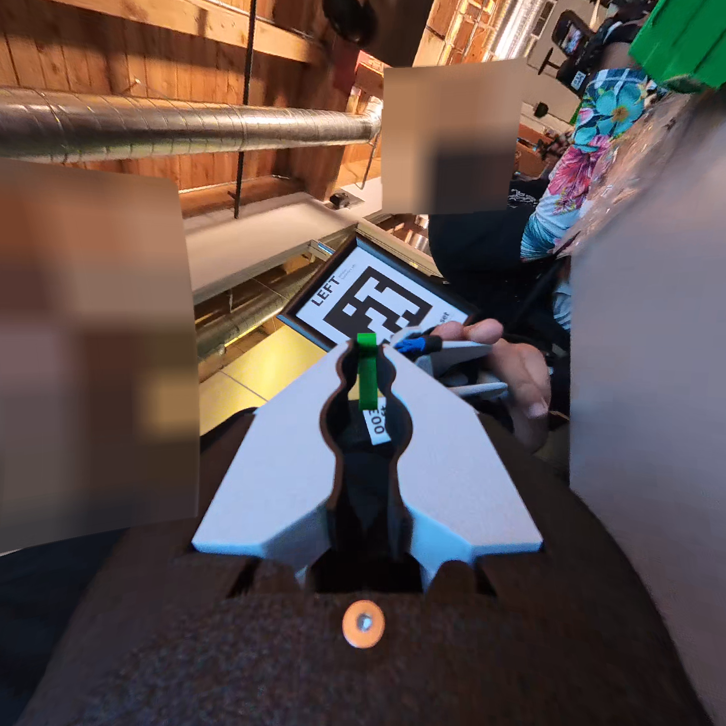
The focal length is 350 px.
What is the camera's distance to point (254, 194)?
376.4cm

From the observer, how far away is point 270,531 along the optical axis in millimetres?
64

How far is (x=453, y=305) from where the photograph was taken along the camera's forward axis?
67.8 cm

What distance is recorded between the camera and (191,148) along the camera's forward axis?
7.023 ft

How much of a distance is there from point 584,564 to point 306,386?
0.258 ft

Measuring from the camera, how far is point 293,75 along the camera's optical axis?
11.970 ft

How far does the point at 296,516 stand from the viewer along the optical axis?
67mm

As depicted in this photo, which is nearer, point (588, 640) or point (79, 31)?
point (588, 640)

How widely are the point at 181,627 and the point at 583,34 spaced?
1.047m

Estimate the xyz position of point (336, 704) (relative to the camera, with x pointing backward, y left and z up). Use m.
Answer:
(-0.040, 0.003, -0.042)

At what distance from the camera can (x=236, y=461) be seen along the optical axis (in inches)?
3.16

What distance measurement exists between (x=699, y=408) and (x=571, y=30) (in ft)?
3.162

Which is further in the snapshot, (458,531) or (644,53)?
(644,53)

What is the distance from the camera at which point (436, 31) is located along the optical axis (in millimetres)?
5057

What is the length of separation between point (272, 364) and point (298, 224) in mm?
1644

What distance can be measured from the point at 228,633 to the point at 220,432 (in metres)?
0.353

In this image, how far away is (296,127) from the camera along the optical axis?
9.335ft

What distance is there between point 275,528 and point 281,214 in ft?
13.330

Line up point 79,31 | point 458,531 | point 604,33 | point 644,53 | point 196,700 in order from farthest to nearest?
point 79,31 > point 604,33 > point 644,53 > point 458,531 > point 196,700

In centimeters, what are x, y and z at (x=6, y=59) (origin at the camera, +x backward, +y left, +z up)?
(-192.8, 182.2, 153.5)

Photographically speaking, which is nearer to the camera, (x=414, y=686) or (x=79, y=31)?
(x=414, y=686)

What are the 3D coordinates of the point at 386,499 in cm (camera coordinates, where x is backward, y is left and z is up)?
(-32.2, -2.2, -13.1)

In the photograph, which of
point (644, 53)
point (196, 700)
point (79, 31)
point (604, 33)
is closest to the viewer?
point (196, 700)
